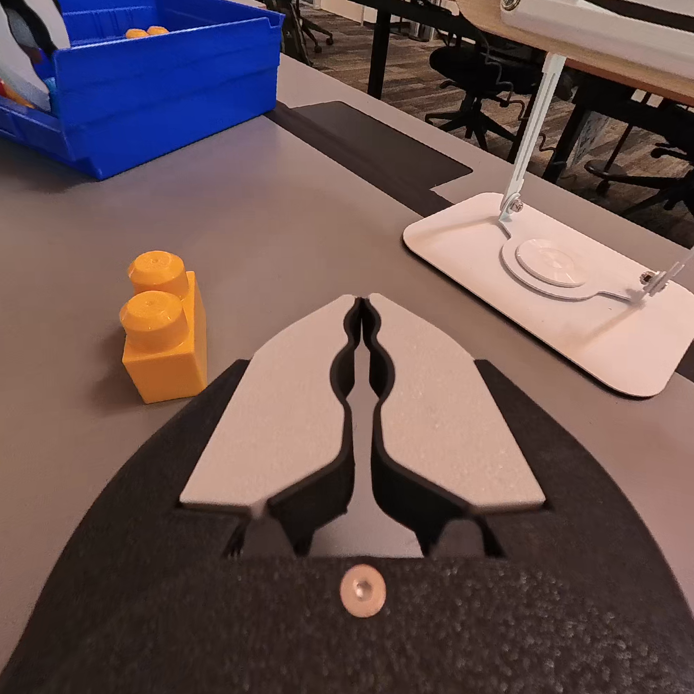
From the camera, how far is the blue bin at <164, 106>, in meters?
0.356 meters
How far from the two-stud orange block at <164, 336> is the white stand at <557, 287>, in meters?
0.281 meters
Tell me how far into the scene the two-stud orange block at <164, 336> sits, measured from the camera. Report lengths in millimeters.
182 millimeters
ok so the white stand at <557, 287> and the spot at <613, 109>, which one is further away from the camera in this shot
the spot at <613, 109>
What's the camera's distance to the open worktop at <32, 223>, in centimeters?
30.0 centimeters
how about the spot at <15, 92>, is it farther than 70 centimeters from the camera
no
